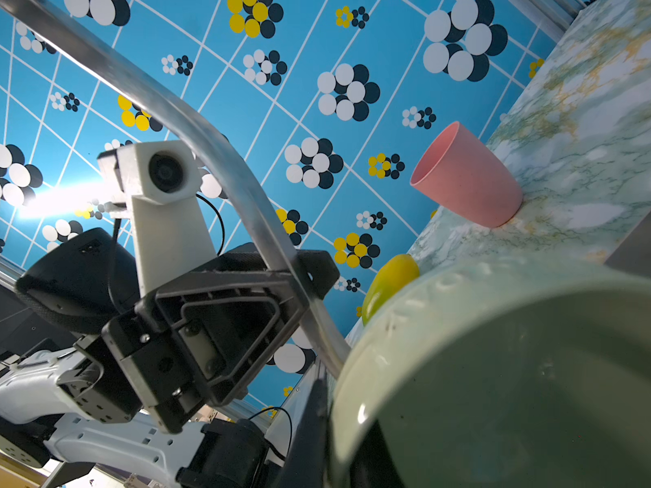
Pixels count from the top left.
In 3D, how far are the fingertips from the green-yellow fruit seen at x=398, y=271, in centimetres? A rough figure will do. Approx. 31 centimetres
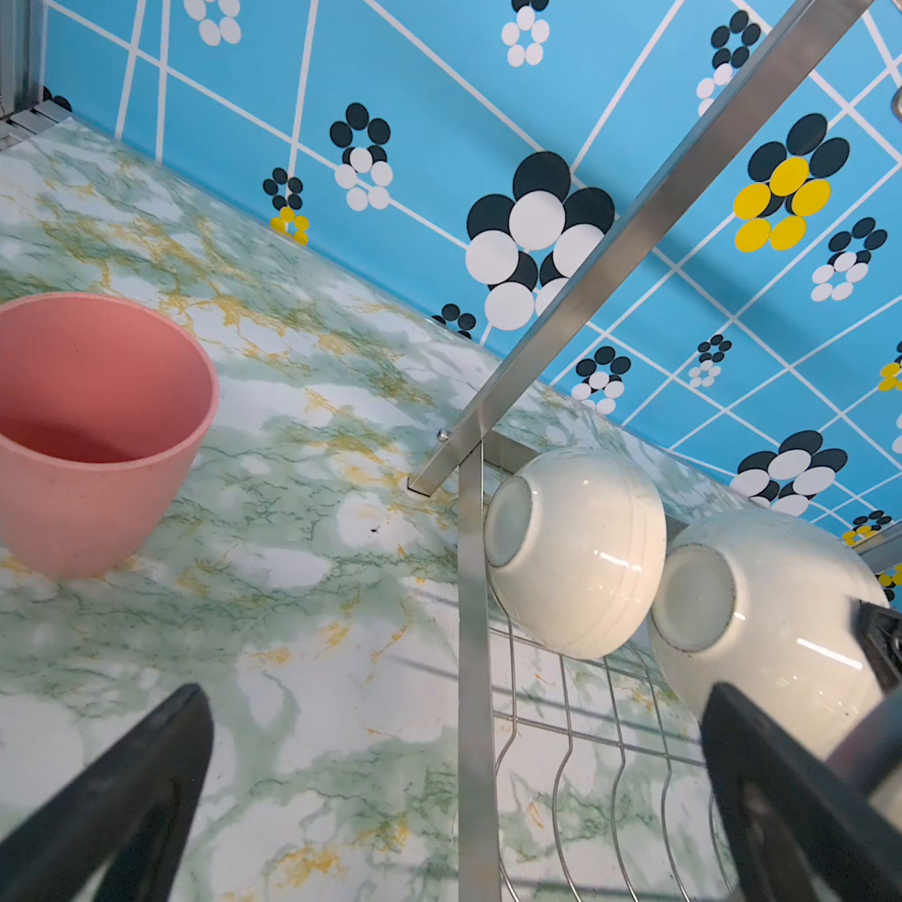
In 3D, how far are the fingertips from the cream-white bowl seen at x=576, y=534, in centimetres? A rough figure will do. Approx. 19 centimetres
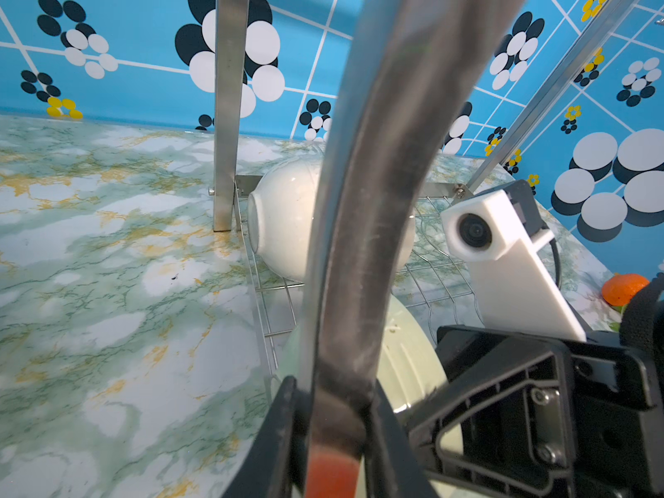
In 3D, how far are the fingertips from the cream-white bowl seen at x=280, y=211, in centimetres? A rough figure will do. Approx. 15 centimetres
